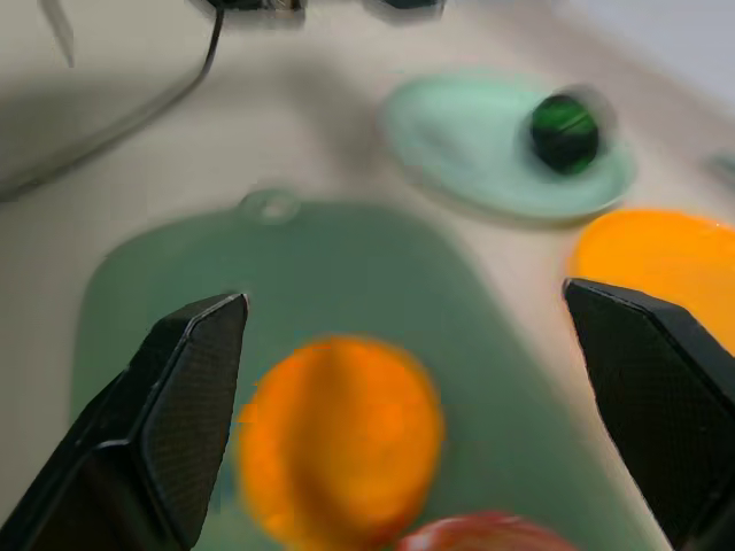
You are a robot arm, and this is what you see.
Checking the surface at (295, 510) against the surface at (160, 137), the farther from the camera turns out to be the surface at (160, 137).
Checking the surface at (619, 442) against the surface at (643, 203), the farther from the camera turns out to be the surface at (643, 203).
Checking the surface at (322, 408) against the surface at (404, 94), the farther from the camera turns out to be the surface at (404, 94).
The distance from the camera to the surface at (329, 92) is three hundred ninety-five millimetres.
